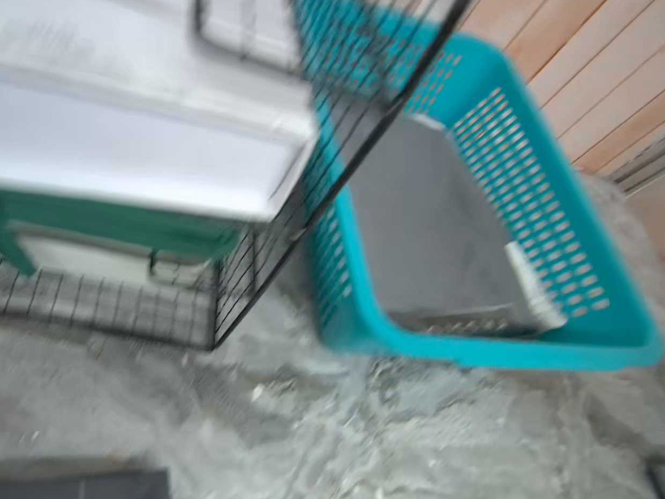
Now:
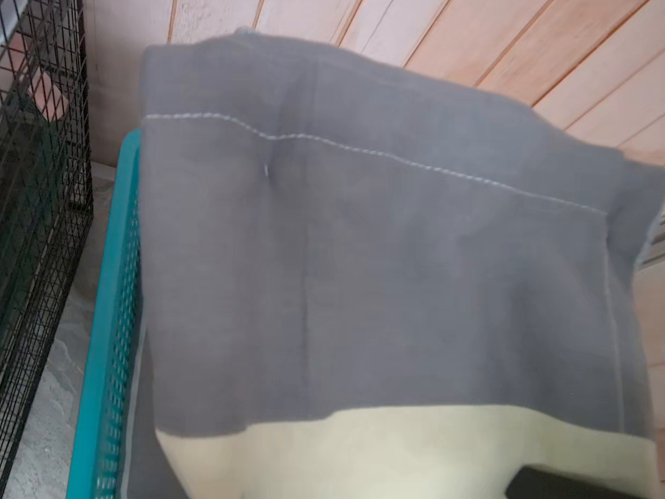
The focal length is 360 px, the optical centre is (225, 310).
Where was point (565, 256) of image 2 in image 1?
out of view
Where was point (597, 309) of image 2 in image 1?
out of view
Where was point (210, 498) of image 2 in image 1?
moved
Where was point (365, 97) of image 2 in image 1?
out of view
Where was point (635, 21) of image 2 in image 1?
out of view
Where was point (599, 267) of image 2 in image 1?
out of view
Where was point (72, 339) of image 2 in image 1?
hidden
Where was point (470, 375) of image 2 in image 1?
out of view
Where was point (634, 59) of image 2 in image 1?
out of view
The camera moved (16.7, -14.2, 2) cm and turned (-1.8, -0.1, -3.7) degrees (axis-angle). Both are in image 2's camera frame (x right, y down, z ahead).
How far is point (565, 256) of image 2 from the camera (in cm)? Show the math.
Same point in image 1: out of view, so can't triangulate
Estimated depth: about 15.0 cm
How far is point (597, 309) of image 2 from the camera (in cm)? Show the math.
Same point in image 1: out of view, so can't triangulate
Estimated depth: about 14.3 cm
